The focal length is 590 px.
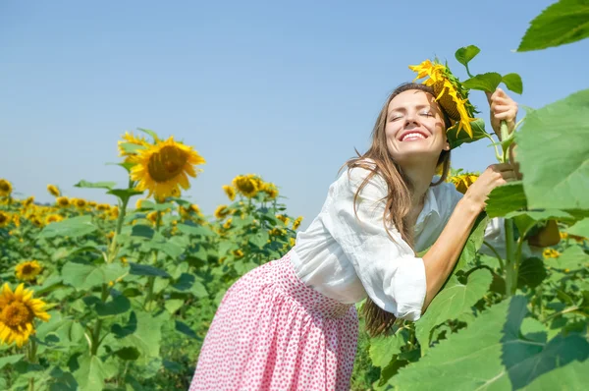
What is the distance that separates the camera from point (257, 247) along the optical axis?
3619 millimetres

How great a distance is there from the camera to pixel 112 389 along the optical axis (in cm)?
267

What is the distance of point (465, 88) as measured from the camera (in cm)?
126

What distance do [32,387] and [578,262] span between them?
305 centimetres

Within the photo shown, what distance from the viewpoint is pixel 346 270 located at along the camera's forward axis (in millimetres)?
1752

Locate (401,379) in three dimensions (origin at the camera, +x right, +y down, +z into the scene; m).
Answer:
(0.10, 0.17, 0.56)

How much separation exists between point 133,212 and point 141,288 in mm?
1787

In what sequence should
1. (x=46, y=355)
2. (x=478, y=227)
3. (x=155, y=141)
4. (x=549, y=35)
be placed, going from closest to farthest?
(x=549, y=35)
(x=478, y=227)
(x=155, y=141)
(x=46, y=355)

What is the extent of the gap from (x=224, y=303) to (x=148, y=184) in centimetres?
63

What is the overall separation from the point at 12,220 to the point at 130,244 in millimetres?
3428

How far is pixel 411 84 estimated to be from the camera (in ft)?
5.76

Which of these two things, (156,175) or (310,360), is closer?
(310,360)

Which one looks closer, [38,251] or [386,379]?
[386,379]

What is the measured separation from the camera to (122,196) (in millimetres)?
2477

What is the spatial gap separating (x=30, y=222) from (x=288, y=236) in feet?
15.0

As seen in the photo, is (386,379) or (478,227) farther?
(386,379)

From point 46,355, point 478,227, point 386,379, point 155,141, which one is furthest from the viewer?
point 46,355

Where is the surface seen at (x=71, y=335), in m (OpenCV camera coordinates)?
(-0.95, 0.60, 2.53)

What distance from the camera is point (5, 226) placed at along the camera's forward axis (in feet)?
18.2

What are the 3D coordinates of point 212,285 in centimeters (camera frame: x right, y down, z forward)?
(-75, 82, 539)

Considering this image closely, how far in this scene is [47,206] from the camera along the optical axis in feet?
30.6

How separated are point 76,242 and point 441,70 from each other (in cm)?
527

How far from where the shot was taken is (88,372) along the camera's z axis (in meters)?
2.44
